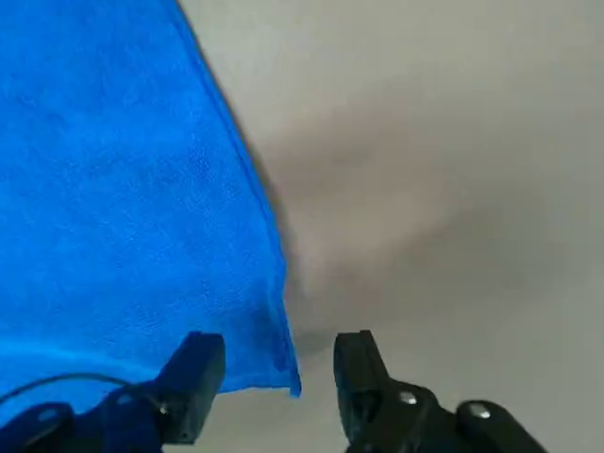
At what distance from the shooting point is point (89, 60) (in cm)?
14.7

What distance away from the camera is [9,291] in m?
0.18

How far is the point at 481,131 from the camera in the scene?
153 mm

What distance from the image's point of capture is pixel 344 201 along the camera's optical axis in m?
0.16

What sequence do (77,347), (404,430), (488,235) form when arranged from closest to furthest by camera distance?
(404,430)
(488,235)
(77,347)

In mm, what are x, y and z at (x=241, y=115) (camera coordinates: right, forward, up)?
(-27, 153, 48)

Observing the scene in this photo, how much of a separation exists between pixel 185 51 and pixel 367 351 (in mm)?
133

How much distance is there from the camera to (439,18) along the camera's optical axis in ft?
0.46

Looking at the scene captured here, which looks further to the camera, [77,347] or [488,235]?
[77,347]

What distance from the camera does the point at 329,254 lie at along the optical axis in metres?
0.17

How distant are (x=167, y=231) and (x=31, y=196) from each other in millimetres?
63

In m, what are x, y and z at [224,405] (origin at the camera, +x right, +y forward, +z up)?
(-0.045, 0.201, -0.097)

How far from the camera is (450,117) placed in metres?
0.15

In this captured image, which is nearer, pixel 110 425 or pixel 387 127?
pixel 110 425

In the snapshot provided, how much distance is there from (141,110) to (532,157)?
0.550 feet

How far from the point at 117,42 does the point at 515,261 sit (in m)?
0.20

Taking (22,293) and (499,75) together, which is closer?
(499,75)

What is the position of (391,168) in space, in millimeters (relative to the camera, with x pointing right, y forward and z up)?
(37, 159, 27)

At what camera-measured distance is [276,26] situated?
0.14m

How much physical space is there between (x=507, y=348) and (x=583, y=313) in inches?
1.56

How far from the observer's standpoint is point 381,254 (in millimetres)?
171

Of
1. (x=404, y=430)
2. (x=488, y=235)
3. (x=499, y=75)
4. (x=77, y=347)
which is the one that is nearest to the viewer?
(x=404, y=430)

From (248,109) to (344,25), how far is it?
0.05 meters
